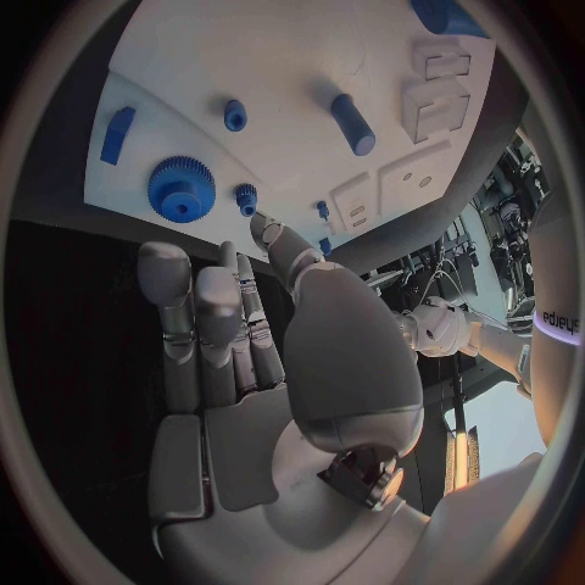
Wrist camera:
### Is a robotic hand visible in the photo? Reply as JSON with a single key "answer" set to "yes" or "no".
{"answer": "yes"}

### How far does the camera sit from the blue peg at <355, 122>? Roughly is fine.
7 cm

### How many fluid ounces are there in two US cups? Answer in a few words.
16 fluid ounces

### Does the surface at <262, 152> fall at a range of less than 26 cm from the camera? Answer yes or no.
Yes

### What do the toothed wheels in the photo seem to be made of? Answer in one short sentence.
They seem to be made of plastic.

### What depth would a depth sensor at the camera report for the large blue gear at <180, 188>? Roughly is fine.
10 cm

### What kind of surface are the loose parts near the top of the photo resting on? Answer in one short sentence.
They are on a white board with some raised and recessed shapes.

